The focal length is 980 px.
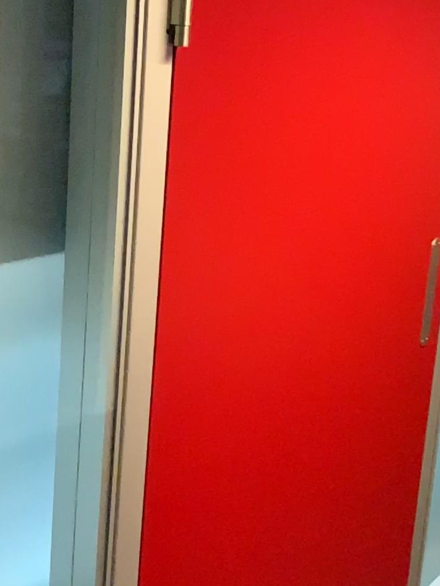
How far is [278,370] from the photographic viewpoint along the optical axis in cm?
159

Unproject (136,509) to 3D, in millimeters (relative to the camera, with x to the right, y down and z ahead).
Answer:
(-111, 289, 1347)

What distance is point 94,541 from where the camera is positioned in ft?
4.35

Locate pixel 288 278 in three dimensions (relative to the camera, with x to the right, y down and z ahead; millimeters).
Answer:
(108, -22, 1543)

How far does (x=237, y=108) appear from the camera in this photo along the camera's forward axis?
133cm

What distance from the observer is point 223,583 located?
160cm

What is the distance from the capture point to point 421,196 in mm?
1865

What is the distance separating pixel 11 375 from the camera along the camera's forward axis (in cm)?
125

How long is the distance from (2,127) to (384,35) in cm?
74

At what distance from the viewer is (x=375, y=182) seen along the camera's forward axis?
1.70 meters

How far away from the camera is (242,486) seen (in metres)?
1.58

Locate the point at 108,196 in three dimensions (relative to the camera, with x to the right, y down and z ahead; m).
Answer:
(-0.13, -0.12, 1.20)

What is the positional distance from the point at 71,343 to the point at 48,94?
1.03ft

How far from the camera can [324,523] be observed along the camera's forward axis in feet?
6.07
